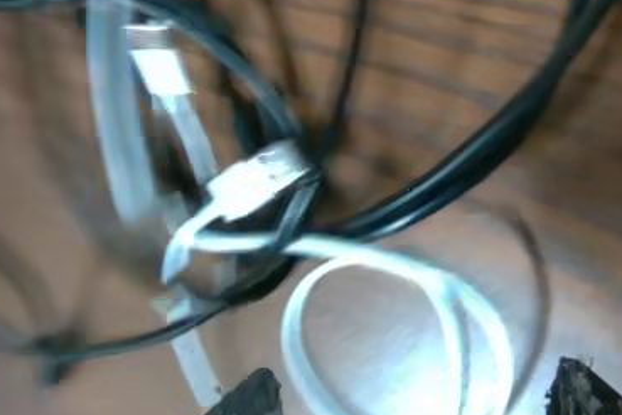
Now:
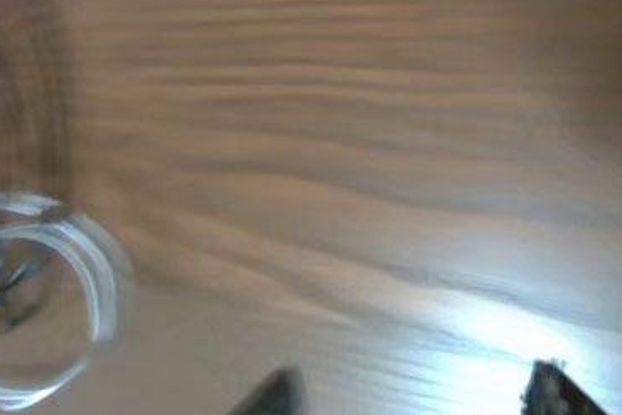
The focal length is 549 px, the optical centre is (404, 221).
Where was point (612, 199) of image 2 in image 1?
out of view
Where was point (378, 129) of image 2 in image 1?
out of view
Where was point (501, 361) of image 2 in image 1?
out of view
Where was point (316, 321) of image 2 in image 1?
out of view
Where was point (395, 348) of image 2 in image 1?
out of view
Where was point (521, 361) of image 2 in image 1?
out of view
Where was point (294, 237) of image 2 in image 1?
out of view
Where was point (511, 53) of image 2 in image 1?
out of view
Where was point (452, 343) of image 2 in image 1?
out of view
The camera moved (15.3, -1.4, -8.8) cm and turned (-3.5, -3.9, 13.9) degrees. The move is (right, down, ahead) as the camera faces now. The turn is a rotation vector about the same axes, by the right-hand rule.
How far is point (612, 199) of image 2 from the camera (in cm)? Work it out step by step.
Match in image 1: out of view, so can't triangulate
Depth by eye ~ 14.7 cm
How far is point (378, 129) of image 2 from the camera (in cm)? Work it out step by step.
Match in image 1: out of view, so can't triangulate
Depth by eye ~ 17.5 cm
